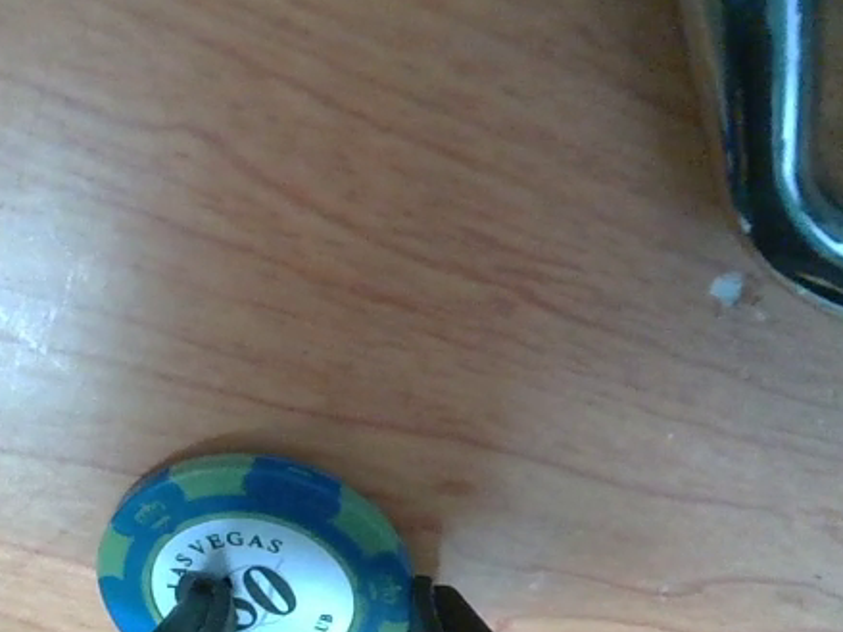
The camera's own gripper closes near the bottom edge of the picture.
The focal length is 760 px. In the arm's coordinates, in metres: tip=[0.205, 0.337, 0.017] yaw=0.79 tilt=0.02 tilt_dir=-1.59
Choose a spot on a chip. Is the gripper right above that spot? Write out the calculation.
Chip: pixel (313, 559)
Where the gripper would land: (320, 622)
Error right in the image: about -0.001 m
Error up in the image: about 0.012 m
Image right, in the arm's axes = (cos(yaw), sin(yaw)) = (cos(0.79), sin(0.79)) = (0.704, 0.710)
Image up, in the arm's axes = (-sin(yaw), cos(yaw)) = (-0.710, 0.704)
Move = error right * image right + error up * image up = -0.001 * (0.704, 0.710) + 0.012 * (-0.710, 0.704) = (-0.009, 0.008) m
Goal = tip + move = (0.205, 0.337) + (-0.009, 0.008) = (0.196, 0.345) m
Length of the move = sqrt((-0.009)^2 + 0.008^2) = 0.012 m
Lined up (within 0.02 m)? 0.012 < 0.02, so yes
